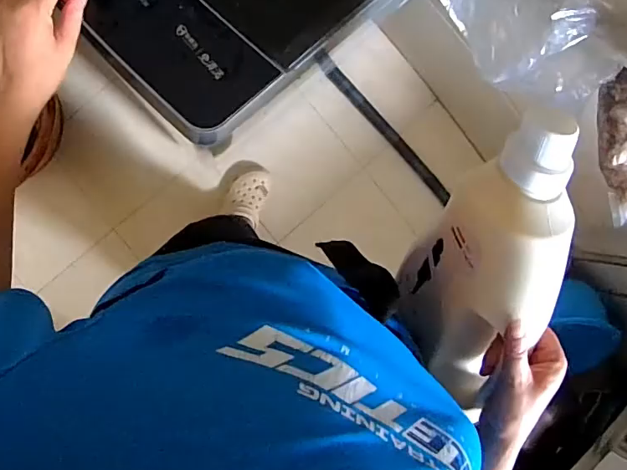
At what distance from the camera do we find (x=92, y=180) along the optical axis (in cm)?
127.3

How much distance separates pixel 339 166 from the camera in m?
1.351

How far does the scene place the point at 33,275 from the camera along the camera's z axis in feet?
4.130

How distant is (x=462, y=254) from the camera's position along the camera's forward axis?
41.6 centimetres

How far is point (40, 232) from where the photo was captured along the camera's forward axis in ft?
4.075

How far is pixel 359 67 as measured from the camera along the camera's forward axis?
133.5 centimetres

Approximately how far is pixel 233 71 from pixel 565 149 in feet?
0.905

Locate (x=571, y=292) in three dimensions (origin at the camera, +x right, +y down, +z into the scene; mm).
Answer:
(740, 184, 1330)

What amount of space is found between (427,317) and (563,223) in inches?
6.50

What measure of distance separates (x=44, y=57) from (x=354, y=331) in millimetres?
301

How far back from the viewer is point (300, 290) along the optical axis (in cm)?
31.0

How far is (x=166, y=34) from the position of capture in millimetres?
401

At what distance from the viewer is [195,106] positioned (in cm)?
41.1

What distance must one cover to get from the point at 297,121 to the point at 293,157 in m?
0.096

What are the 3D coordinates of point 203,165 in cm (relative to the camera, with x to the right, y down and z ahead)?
(-28.0, -17.8, 128.9)

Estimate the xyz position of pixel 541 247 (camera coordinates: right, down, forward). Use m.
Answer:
(0.174, 0.014, 0.364)
